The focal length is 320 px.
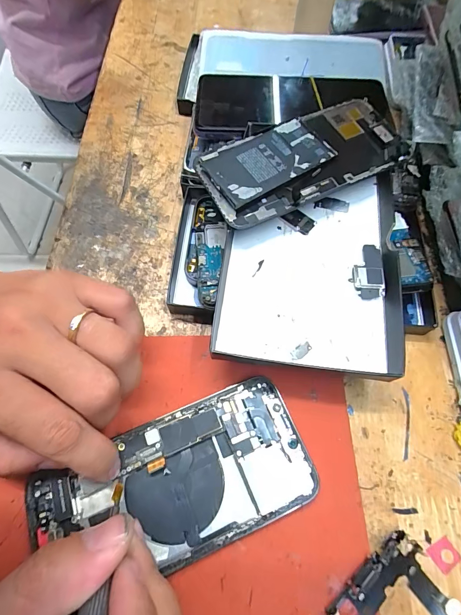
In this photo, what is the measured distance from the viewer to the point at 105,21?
20.59 inches

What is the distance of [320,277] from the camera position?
0.684 feet

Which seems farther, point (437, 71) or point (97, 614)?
point (437, 71)

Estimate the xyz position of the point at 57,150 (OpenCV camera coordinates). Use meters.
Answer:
(-0.358, -0.325, 0.673)

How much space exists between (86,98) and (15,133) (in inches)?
10.68

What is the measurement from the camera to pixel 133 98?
311 mm

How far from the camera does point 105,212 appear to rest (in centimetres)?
26.0

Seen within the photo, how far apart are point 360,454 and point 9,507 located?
7.80 inches

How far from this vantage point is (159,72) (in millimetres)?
328

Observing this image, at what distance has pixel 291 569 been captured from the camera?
167 mm

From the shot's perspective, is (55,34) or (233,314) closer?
(233,314)

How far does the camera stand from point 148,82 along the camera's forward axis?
321mm

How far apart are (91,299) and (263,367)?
108 mm

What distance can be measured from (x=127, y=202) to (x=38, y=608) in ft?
0.80

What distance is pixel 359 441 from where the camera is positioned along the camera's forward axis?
0.643ft

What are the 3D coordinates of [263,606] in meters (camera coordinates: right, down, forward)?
(0.016, 0.148, 0.161)

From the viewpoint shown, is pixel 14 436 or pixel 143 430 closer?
pixel 14 436

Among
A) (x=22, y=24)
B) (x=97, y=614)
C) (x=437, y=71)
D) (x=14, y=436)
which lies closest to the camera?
(x=97, y=614)

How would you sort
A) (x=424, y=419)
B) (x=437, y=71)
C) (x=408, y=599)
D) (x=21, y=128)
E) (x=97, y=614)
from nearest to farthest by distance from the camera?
1. (x=97, y=614)
2. (x=408, y=599)
3. (x=424, y=419)
4. (x=437, y=71)
5. (x=21, y=128)

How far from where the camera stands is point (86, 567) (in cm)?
11.5

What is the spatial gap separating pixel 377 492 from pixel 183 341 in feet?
0.47

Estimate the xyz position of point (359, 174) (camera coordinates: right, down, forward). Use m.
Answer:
(0.085, -0.088, 0.215)
